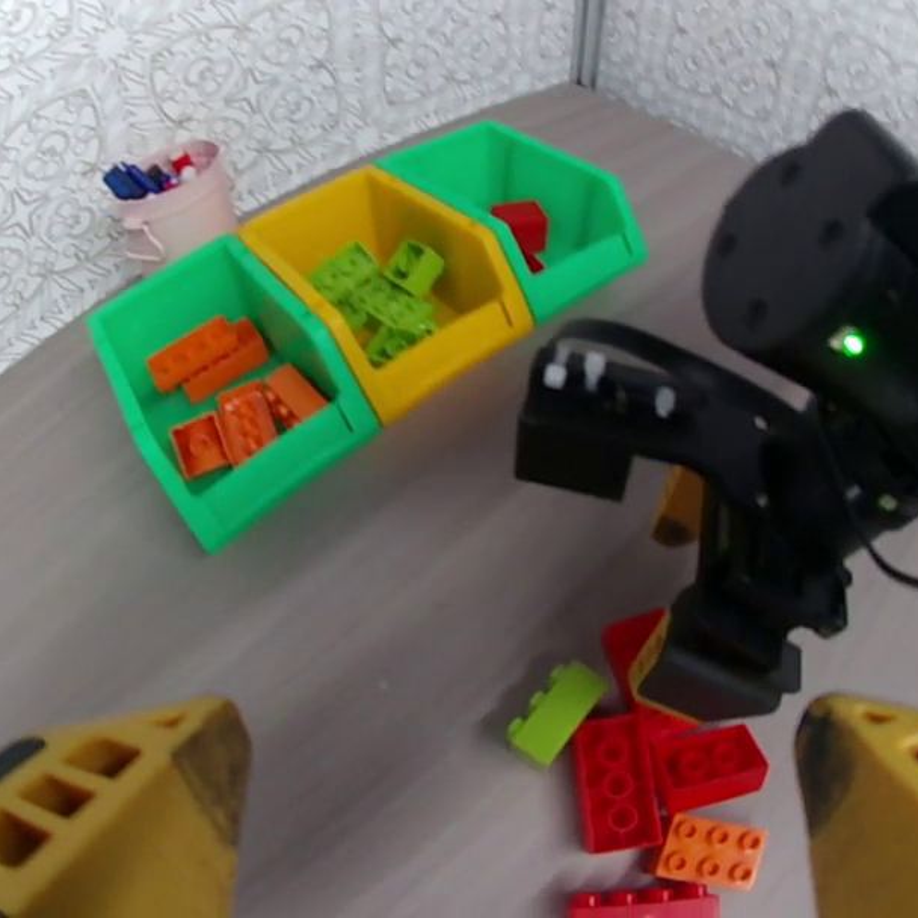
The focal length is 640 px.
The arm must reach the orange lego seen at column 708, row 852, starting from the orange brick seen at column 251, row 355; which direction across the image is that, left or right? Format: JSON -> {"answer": "right"}
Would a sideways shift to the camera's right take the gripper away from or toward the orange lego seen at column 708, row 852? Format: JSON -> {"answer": "toward"}
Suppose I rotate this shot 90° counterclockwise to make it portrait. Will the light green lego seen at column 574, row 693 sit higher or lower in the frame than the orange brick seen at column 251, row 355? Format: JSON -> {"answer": "higher"}
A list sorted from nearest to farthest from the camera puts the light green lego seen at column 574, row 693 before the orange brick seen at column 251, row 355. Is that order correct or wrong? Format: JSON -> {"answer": "correct"}
